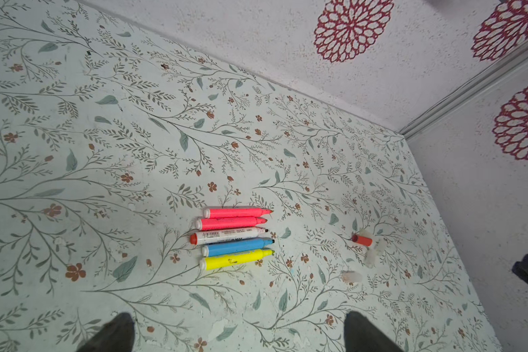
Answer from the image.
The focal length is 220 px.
To line the gripper up with the red cap at (361,239), it needs to move 0.249 meters to the right.
The red cap at (361,239) lies ahead of the gripper tips, along the gripper axis, by 0.306 meters.
